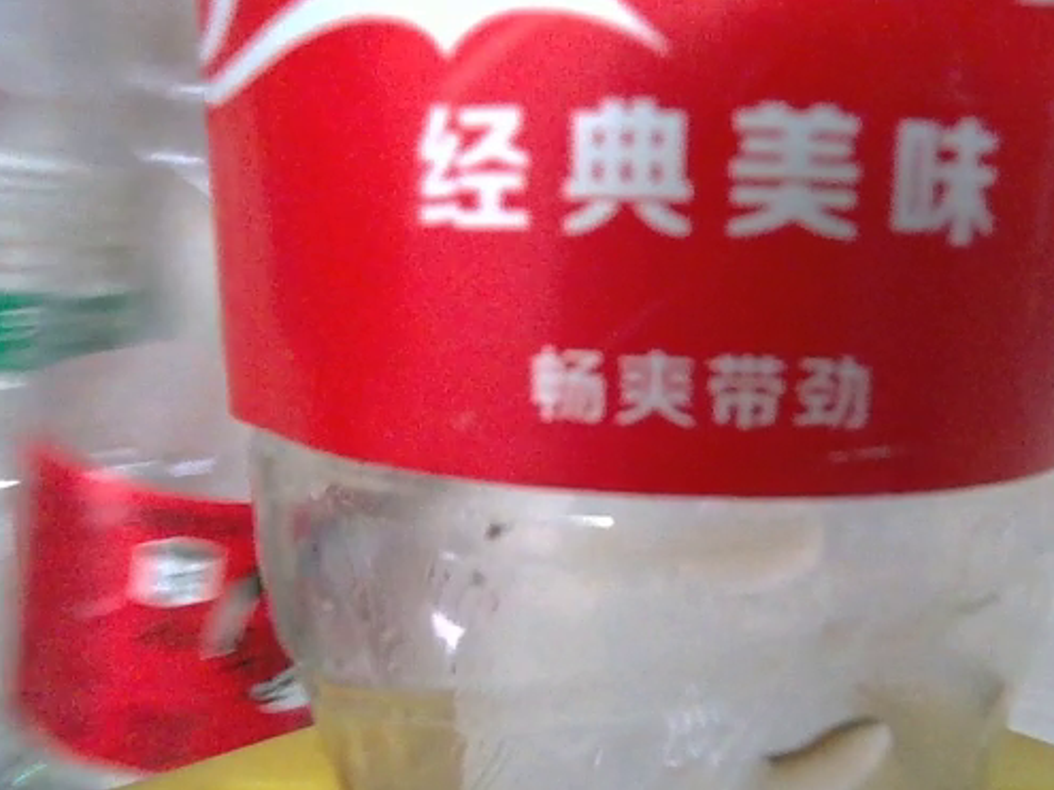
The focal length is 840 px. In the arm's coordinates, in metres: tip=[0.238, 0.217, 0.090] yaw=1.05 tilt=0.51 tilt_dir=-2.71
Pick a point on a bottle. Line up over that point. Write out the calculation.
Bottle: at (652, 250)
Spot straight below the gripper: (819, 552)
Offset right in the picture ≈ 0.013 m (measured in the arm's xy plane; from this camera angle, the point appears left of the landing spot)
Offset up in the picture ≈ 0.052 m
Picture right, in the arm's axes = (cos(yaw), sin(yaw)) = (cos(1.05), sin(1.05)) = (0.498, 0.867)
Picture up, in the arm's axes = (-sin(yaw), cos(yaw)) = (-0.867, 0.498)
Move = offset right × picture right + offset up × picture up = 0.013 × (0.498, 0.867) + 0.052 × (-0.867, 0.498) = (-0.039, 0.037) m
Goal = tip + move = (0.238, 0.217) + (-0.039, 0.037) = (0.199, 0.254) m
Distance to move = √((-0.039)² + 0.037²) = 0.054 m
Already lined up (within 0.02 m)? 0.054 ≥ 0.02, so no
